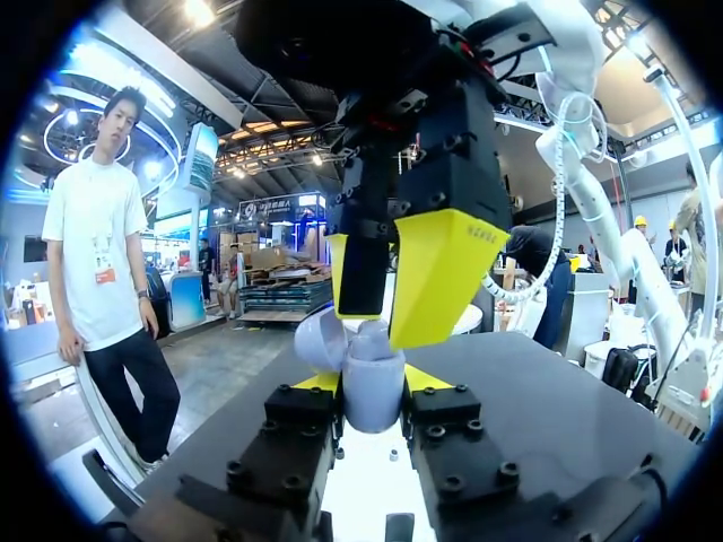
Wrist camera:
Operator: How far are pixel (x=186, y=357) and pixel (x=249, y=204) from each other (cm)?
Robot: Approximately 432.5 cm.
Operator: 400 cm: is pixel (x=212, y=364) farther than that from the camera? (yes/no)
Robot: no
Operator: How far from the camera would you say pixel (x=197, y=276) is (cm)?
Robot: It's roughly 234.2 cm from the lens.
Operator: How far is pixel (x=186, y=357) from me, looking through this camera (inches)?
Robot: About 66.2 in.
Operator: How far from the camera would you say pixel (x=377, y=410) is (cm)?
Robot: 7.5 cm, roughly.
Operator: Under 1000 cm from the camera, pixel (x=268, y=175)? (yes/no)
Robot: yes
